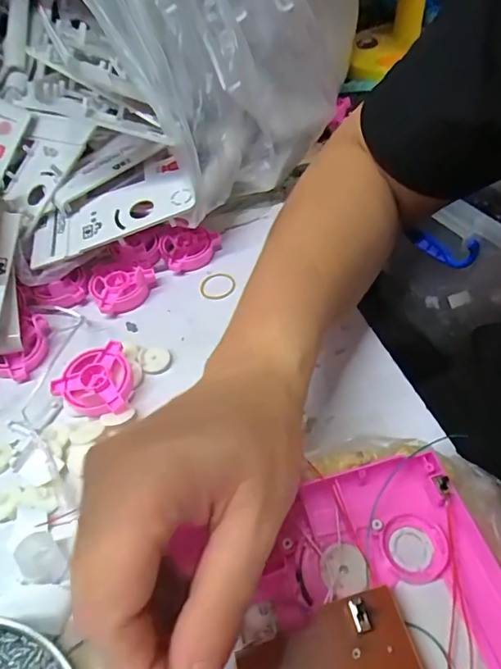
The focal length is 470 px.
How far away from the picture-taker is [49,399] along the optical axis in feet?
1.096

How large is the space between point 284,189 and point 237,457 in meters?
0.377

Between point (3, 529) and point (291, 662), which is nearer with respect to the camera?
point (291, 662)

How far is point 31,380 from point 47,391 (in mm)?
33

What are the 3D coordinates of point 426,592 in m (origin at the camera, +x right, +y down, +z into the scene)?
(0.081, 0.119, 0.218)

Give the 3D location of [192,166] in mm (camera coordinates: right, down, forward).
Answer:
(-47, -136, 385)

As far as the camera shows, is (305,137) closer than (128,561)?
No

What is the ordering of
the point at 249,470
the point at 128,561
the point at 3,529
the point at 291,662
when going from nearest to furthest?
the point at 128,561 → the point at 249,470 → the point at 291,662 → the point at 3,529

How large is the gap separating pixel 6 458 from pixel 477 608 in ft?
0.932

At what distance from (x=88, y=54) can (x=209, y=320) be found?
27.9cm

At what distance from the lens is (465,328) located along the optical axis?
2.271 feet

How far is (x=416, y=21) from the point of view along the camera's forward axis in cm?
65.8

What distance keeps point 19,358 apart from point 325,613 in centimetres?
27.8

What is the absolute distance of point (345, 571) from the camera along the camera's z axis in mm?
225

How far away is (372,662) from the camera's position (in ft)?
0.638

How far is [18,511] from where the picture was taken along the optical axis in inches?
11.11

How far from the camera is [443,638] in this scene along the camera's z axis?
0.206 m

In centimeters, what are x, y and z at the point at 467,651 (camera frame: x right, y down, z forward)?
(9.3, 13.5, 20.2)

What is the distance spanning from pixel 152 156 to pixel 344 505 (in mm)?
324

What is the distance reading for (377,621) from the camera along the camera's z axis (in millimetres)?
203

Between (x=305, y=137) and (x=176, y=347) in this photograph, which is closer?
(x=176, y=347)

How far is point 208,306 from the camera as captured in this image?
15.59 inches

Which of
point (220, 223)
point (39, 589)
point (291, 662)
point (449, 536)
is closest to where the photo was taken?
point (291, 662)
